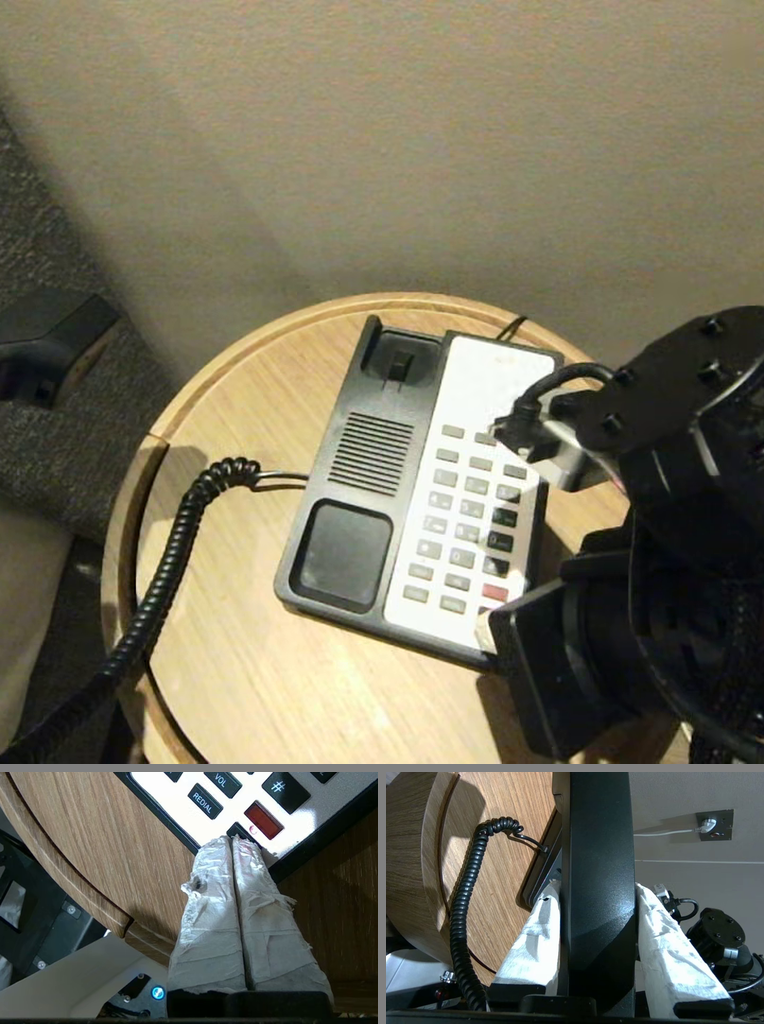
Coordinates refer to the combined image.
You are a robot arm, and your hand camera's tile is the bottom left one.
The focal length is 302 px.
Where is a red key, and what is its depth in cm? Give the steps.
Pixel: (263, 820)
Opposite edges: (249, 806), (278, 834)
Apparent span = √((278 - 249)² + (834 - 806)²) = 40 px
True span ≈ 1.5 cm
Distance from the camera = focal length · true span / apparent span = 302 · 1.5 / 40 = 11.3 cm
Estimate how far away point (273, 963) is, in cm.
7.5
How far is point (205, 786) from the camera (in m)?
0.122
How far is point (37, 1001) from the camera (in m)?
0.202
